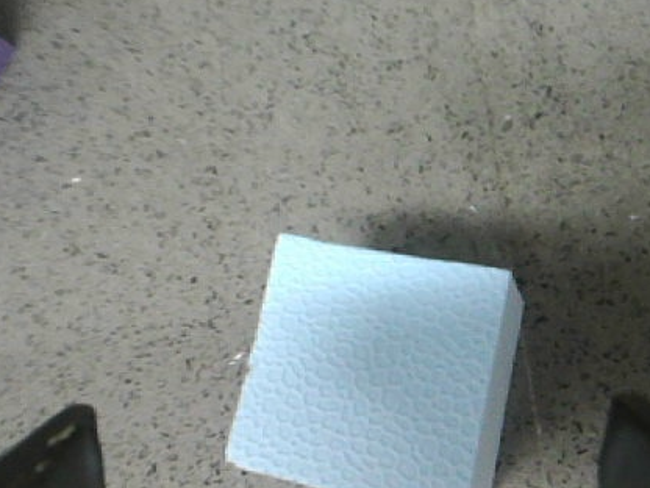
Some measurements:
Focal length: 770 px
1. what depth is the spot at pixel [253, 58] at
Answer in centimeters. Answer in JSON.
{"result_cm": 28}
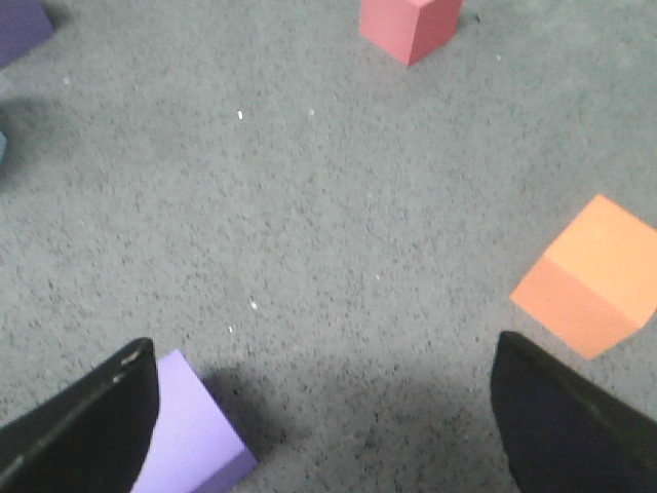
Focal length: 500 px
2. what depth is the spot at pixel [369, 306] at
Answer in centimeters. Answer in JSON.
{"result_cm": 33}
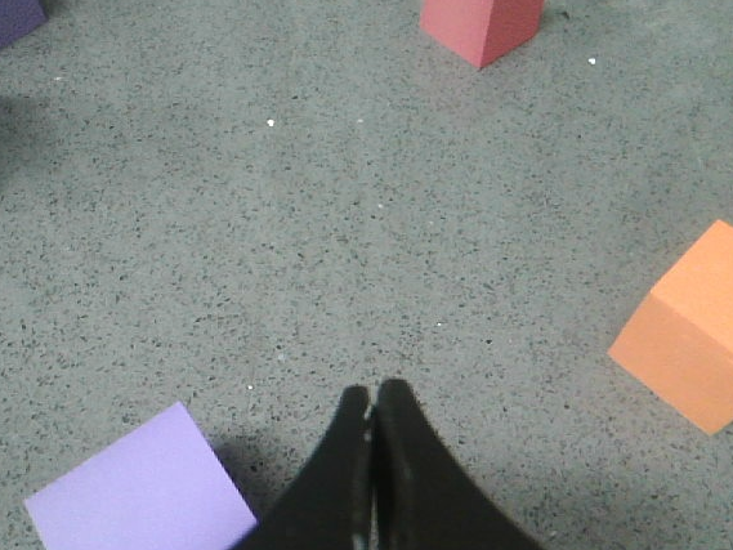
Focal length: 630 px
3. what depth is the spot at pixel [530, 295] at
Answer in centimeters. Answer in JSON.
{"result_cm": 35}
